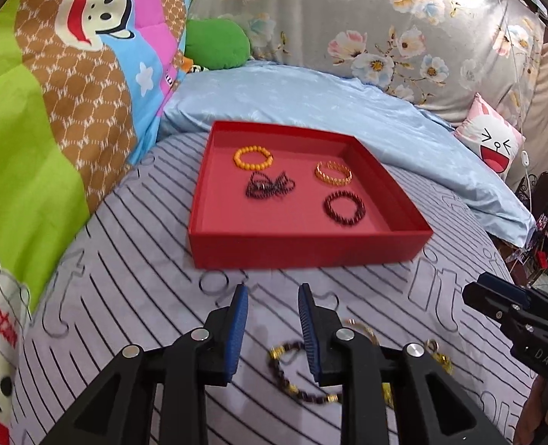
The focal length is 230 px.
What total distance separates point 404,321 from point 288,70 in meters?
1.021

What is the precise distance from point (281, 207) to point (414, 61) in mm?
1151

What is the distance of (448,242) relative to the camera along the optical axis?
277 millimetres

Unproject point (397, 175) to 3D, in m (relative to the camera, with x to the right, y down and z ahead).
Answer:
(0.232, -0.090, 0.391)

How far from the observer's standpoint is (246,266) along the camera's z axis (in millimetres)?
196

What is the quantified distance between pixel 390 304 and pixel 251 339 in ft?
0.436

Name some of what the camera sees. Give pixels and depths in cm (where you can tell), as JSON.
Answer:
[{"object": "dark-and-gold strand", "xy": [291, 378]}, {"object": "striped sheet", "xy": [127, 286], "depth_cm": 16.5}]

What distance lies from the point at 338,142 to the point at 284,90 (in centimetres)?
32.1

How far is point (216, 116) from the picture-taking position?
1.262ft

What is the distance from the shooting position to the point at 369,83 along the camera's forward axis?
0.961 meters

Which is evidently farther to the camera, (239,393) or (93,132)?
(93,132)

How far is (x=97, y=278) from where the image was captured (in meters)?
0.161

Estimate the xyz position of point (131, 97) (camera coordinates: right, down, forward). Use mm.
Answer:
(-209, -187, 262)

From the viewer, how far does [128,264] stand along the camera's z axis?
0.181 m

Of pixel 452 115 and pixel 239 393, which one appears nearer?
pixel 239 393

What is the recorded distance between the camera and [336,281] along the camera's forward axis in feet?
0.675

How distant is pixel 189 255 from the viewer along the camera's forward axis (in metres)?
0.201

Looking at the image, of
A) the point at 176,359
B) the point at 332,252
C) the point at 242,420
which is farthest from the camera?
the point at 332,252
